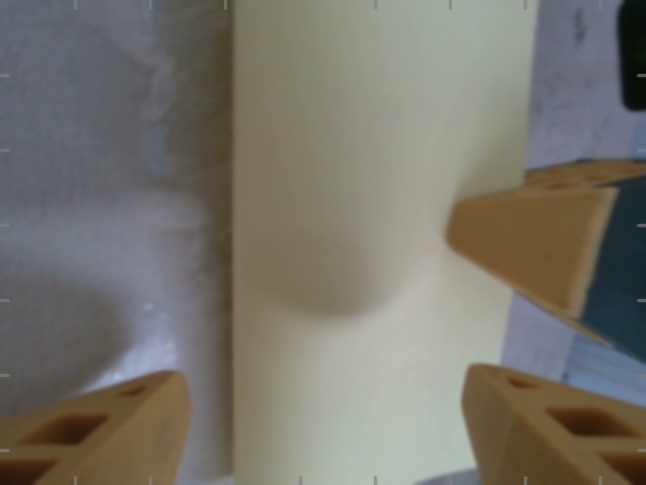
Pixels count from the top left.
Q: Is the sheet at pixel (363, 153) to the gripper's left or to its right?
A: right
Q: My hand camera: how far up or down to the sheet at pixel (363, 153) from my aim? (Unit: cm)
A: 4.6 centimetres up
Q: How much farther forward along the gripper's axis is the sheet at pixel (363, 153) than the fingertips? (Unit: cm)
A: approximately 3.7 centimetres
